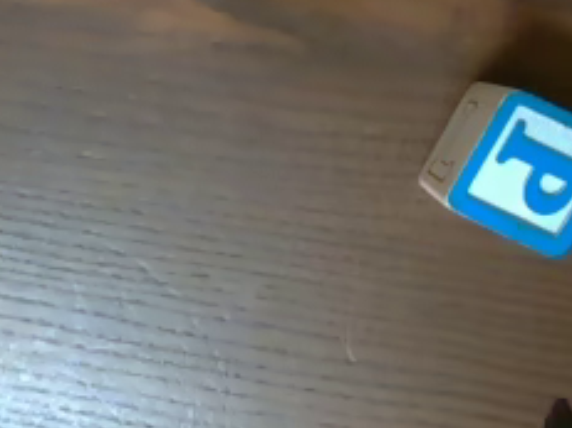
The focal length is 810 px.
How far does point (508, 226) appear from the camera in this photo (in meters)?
0.20

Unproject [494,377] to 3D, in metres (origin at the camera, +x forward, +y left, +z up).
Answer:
(0.235, -0.055, -0.045)

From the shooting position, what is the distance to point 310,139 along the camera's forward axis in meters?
0.22

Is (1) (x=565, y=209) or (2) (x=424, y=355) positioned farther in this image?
(2) (x=424, y=355)

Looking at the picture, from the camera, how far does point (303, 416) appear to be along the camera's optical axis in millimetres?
234

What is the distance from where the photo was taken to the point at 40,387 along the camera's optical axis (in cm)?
22.8

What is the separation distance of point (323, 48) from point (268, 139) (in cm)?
2.7

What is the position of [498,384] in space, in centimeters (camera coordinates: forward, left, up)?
(23.5, -5.7, -4.7)

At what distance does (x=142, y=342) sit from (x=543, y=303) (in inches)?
4.27

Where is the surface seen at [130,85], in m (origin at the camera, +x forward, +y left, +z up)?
(0.211, 0.042, 0.034)

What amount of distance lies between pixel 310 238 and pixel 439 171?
38mm

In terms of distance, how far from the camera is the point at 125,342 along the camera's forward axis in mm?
227

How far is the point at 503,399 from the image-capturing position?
236 millimetres

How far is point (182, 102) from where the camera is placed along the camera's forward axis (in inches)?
8.40

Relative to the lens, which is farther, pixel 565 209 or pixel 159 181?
pixel 159 181

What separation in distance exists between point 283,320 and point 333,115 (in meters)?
0.06

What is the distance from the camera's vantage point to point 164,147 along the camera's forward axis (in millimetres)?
215

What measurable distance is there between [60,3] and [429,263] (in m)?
0.12

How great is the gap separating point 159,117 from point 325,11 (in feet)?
0.16

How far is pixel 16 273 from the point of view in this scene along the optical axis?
8.67 inches
